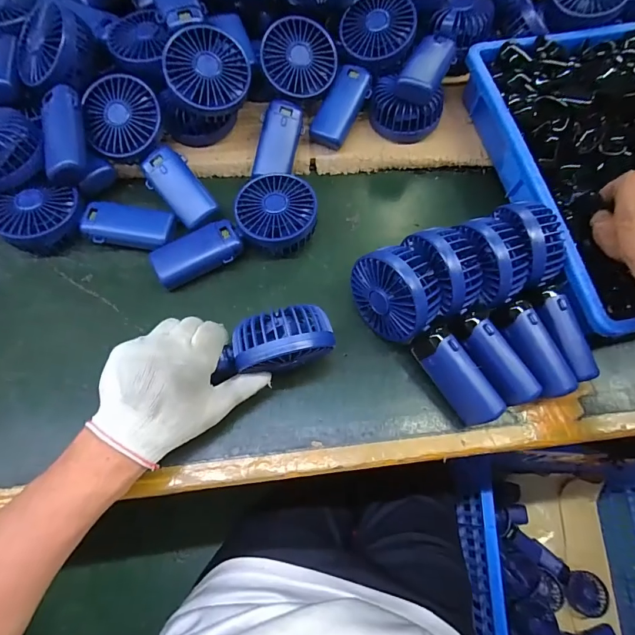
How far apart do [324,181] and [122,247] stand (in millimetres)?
248

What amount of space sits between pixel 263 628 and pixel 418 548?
242 mm

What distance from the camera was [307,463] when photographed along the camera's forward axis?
362 mm

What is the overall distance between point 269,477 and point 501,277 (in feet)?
0.902

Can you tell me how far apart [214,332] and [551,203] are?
1.141 feet

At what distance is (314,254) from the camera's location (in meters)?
0.458

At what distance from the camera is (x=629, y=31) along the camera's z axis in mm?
487

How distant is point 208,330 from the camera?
0.342 meters

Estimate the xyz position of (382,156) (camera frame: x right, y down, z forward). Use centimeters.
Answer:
(8.0, -19.8, 49.7)

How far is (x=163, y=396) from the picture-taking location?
31.1 centimetres

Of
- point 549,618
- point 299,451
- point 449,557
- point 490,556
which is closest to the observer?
point 299,451

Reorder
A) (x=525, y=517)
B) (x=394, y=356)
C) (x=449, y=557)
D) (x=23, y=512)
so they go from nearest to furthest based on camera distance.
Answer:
(x=23, y=512) → (x=394, y=356) → (x=449, y=557) → (x=525, y=517)

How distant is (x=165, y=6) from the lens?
416 mm

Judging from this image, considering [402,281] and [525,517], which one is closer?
[402,281]

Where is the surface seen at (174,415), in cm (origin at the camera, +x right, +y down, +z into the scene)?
(-11.3, 7.7, 31.7)

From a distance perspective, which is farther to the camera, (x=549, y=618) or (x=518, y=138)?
(x=549, y=618)

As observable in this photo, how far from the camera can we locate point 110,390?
31.8 cm

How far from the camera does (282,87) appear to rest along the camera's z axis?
1.501ft

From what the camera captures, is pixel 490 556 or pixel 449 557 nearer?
pixel 449 557

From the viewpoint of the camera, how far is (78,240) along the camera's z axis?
1.471 ft

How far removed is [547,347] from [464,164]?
0.258 m

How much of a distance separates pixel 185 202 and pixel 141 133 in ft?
0.289

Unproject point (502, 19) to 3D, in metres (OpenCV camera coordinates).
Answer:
(0.225, -0.364, 0.491)
